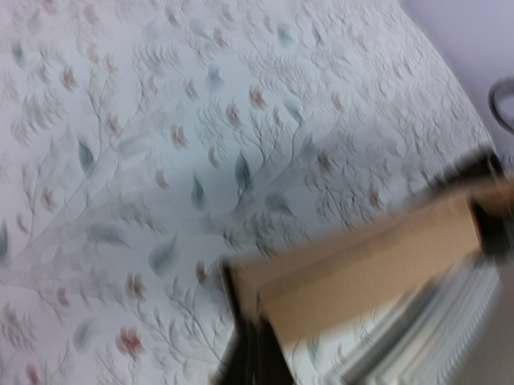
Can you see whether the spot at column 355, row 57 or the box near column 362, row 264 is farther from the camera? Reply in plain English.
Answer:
The spot at column 355, row 57 is further away.
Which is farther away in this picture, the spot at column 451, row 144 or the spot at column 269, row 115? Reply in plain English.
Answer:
The spot at column 451, row 144 is more distant.
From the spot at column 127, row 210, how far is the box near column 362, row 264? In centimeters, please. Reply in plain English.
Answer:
My estimate is 17.5 cm.
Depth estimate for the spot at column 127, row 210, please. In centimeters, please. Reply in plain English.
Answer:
The depth is 20.4 cm.
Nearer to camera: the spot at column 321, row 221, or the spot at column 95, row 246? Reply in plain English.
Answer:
The spot at column 95, row 246 is in front.
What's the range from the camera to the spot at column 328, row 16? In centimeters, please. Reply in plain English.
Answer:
Somewhere near 37.0 cm.
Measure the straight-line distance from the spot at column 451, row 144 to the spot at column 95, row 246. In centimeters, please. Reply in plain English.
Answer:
51.8 cm or so.
